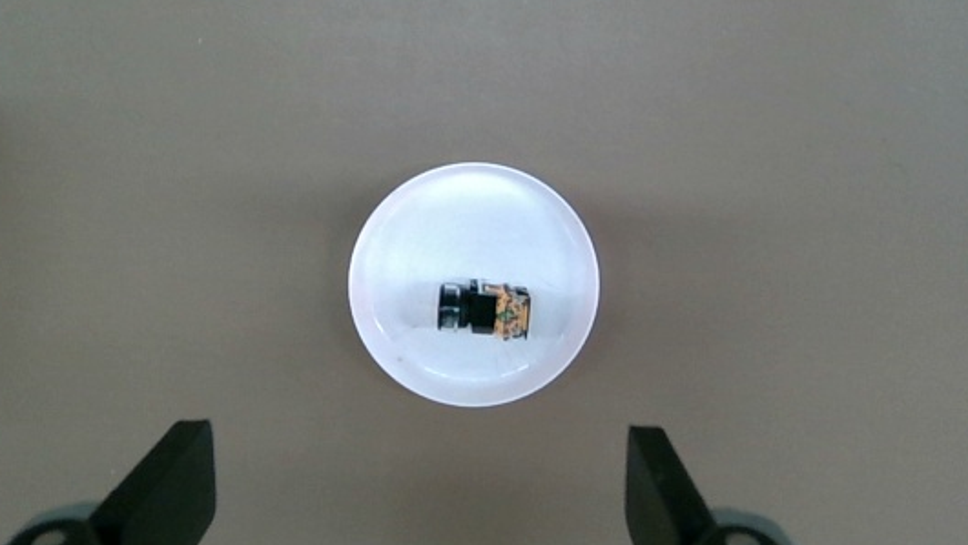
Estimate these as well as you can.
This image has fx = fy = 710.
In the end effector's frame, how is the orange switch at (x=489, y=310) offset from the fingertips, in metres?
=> Move 0.026 m to the right, 0.069 m down and 0.340 m forward.
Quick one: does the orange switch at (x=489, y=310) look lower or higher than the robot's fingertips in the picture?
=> The orange switch at (x=489, y=310) is higher in the picture.
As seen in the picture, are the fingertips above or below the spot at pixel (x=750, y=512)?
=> In the picture, the fingertips are above the spot at pixel (x=750, y=512).
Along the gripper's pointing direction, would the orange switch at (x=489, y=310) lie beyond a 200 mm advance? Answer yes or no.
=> yes
